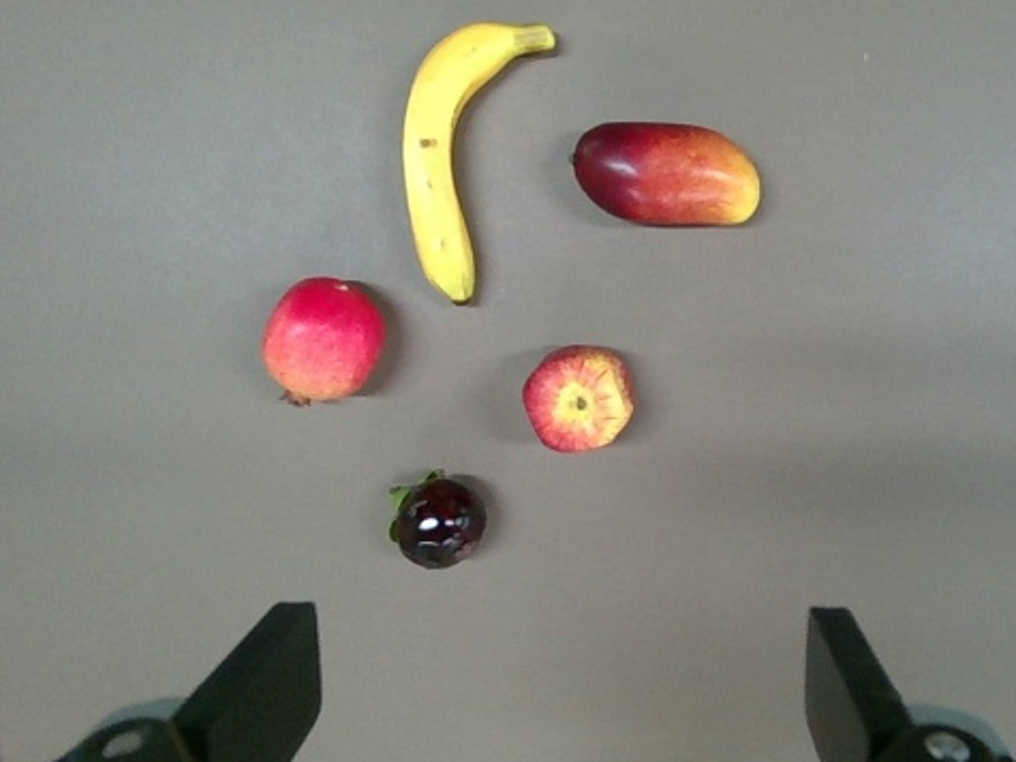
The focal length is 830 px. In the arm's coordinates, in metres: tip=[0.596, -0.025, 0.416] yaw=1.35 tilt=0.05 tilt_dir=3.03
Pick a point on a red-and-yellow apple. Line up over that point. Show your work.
Red-and-yellow apple: pixel (576, 392)
Spot straight below the gripper: (602, 410)
Error right in the image ≈ -0.016 m
Error up in the image ≈ 0.012 m
Image right, in the arm's axes = (cos(yaw), sin(yaw)) = (cos(1.35), sin(1.35)) = (0.219, 0.976)
Image up, in the arm's axes = (-sin(yaw), cos(yaw)) = (-0.976, 0.219)
Move = error right · image right + error up · image up = -0.016 · (0.219, 0.976) + 0.012 · (-0.976, 0.219) = (-0.015, -0.013) m
Goal = tip + move = (0.596, -0.025) + (-0.015, -0.013) = (0.581, -0.038) m
Length of the move = √((-0.015)² + (-0.013)²) = 0.01985 m
Lined up before the move (within 0.02 m)? 0.01985 < 0.02, so yes
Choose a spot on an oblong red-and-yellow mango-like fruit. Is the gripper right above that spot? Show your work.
Oblong red-and-yellow mango-like fruit: pixel (666, 176)
Spot straight below the gripper: (602, 410)
Error right in the image ≈ 0.043 m
Error up in the image ≈ 0.146 m
Image right, in the arm's axes = (cos(yaw), sin(yaw)) = (cos(1.35), sin(1.35)) = (0.219, 0.976)
Image up, in the arm's axes = (-sin(yaw), cos(yaw)) = (-0.976, 0.219)
Move = error right · image right + error up · image up = 0.043 · (0.219, 0.976) + 0.146 · (-0.976, 0.219) = (-0.133, 0.074) m
Goal = tip + move = (0.596, -0.025) + (-0.133, 0.074) = (0.463, 0.049) m
Length of the move = √((-0.133)² + 0.074²) = 0.152 m
Lined up (within 0.02 m)? 0.152 ≥ 0.02, so no
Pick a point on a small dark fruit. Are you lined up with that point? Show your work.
Small dark fruit: pixel (439, 514)
Spot straight below the gripper: (602, 410)
Error right in the image ≈ -0.111 m
Error up in the image ≈ -0.069 m
Image right, in the arm's axes = (cos(yaw), sin(yaw)) = (cos(1.35), sin(1.35)) = (0.219, 0.976)
Image up, in the arm's axes = (-sin(yaw), cos(yaw)) = (-0.976, 0.219)
Move = error right · image right + error up · image up = -0.111 · (0.219, 0.976) + (-0.069) · (-0.976, 0.219) = (0.043, -0.123) m
Goal = tip + move = (0.596, -0.025) + (0.043, -0.123) = (0.639, -0.148) m
Length of the move = √(0.043² + (-0.123)²) = 0.130 m
Lined up (within 0.02 m)? 0.130 ≥ 0.02, so no
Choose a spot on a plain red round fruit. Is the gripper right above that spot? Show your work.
Plain red round fruit: pixel (324, 328)
Spot straight below the gripper: (602, 410)
Error right in the image ≈ -0.174 m
Error up in the image ≈ 0.056 m
Image right, in the arm's axes = (cos(yaw), sin(yaw)) = (cos(1.35), sin(1.35)) = (0.219, 0.976)
Image up, in the arm's axes = (-sin(yaw), cos(yaw)) = (-0.976, 0.219)
Move = error right · image right + error up · image up = -0.174 · (0.219, 0.976) + 0.056 · (-0.976, 0.219) = (-0.093, -0.158) m
Goal = tip + move = (0.596, -0.025) + (-0.093, -0.158) = (0.503, -0.183) m
Length of the move = √((-0.093)² + (-0.158)²) = 0.183 m
Lined up (within 0.02 m)? 0.183 ≥ 0.02, so no
